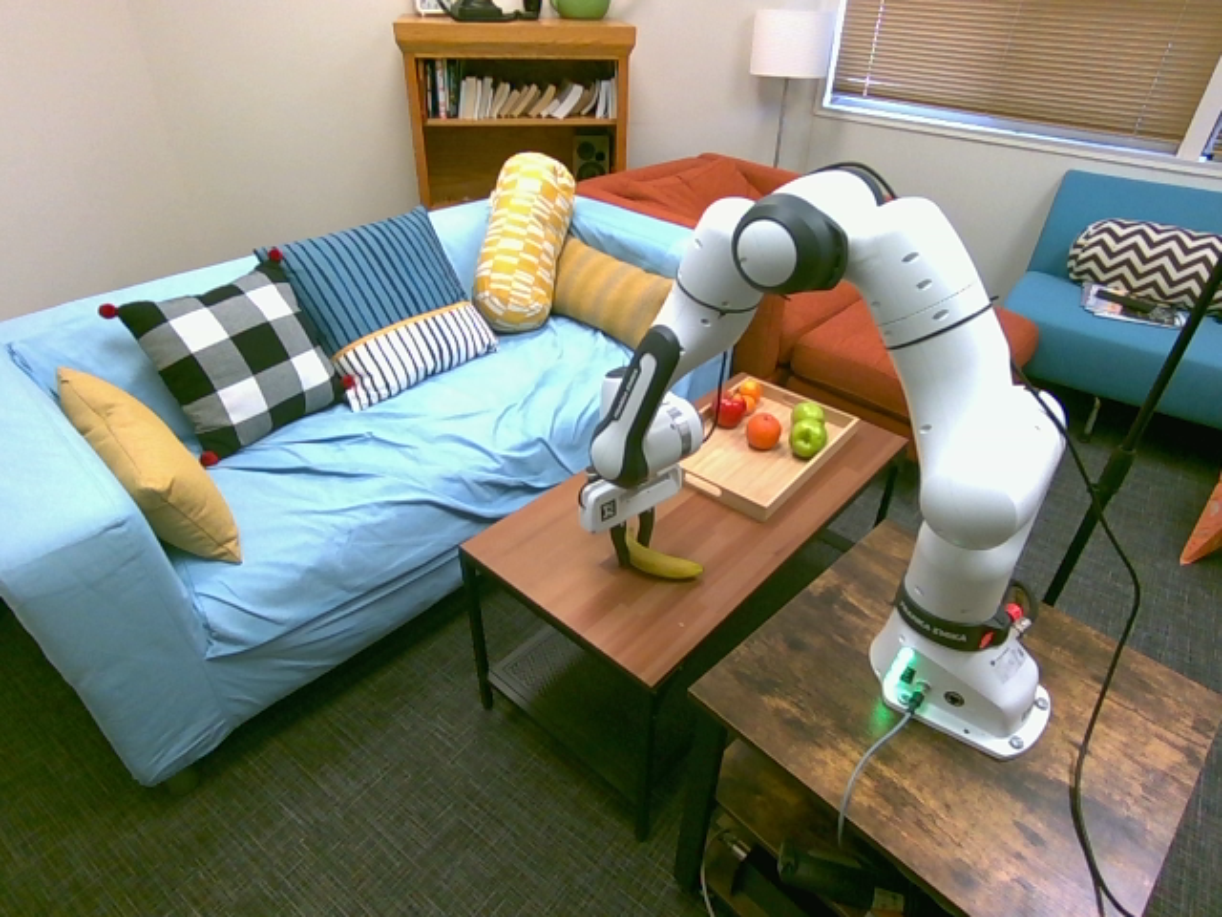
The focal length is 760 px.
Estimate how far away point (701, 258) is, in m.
0.918
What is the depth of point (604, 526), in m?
1.220
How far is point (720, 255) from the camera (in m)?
0.897
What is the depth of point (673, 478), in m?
1.289
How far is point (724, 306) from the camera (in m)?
0.931
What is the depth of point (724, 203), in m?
0.896
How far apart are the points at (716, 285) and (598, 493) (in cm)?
40.9
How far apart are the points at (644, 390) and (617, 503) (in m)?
0.281
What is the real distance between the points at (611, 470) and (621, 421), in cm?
7.5
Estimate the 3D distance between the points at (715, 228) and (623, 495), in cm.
48.3
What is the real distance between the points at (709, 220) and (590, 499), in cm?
47.3
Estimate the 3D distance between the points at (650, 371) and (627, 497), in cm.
31.0
